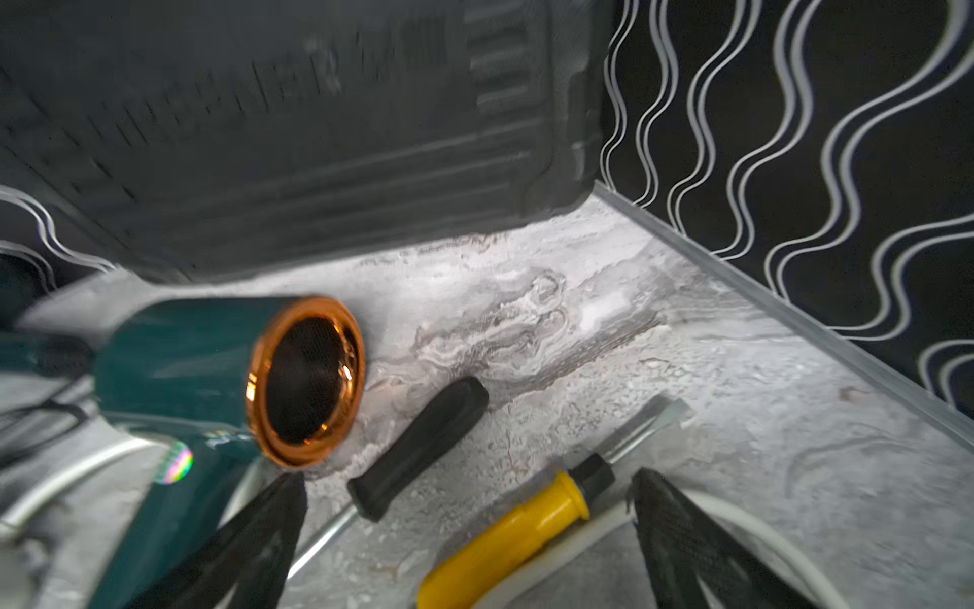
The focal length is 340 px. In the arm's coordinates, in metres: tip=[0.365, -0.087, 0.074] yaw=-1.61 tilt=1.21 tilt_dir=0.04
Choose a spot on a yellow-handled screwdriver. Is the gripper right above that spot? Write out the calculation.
Yellow-handled screwdriver: pixel (516, 533)
Spot straight below the gripper: (510, 534)
Gap right in the image ≈ 0.003 m
Gap up in the image ≈ 0.000 m
Image right, in the arm's axes = (cos(yaw), sin(yaw)) = (cos(-1.61), sin(-1.61)) = (-0.039, -0.999)
Image up, in the arm's axes = (-sin(yaw), cos(yaw)) = (0.999, -0.039)
Move = gap right × image right + gap up × image up = 0.003 × (-0.039, -0.999) + 0.000 × (0.999, -0.039) = (0.000, -0.003) m
New position = tip + move = (0.365, -0.087) + (0.000, -0.003) = (0.365, -0.090) m
Length of the move = √(0.000² + (-0.003)²) = 0.003 m
Lined up (within 0.02 m)? 0.003 < 0.02, so yes
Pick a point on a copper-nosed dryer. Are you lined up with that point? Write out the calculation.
Copper-nosed dryer: pixel (184, 359)
Spot straight below the gripper: (510, 534)
Gap right in the image ≈ -0.128 m
Gap up in the image ≈ 0.052 m
Image right, in the arm's axes = (cos(yaw), sin(yaw)) = (cos(-1.61), sin(-1.61)) = (-0.039, -0.999)
Image up, in the arm's axes = (-sin(yaw), cos(yaw)) = (0.999, -0.039)
Move = gap right × image right + gap up × image up = -0.128 × (-0.039, -0.999) + 0.052 × (0.999, -0.039) = (0.057, 0.126) m
New position = tip + move = (0.365, -0.087) + (0.057, 0.126) = (0.422, 0.039) m
Length of the move = √(0.057² + 0.126²) = 0.138 m
Lined up (within 0.02 m)? 0.138 ≥ 0.02, so no
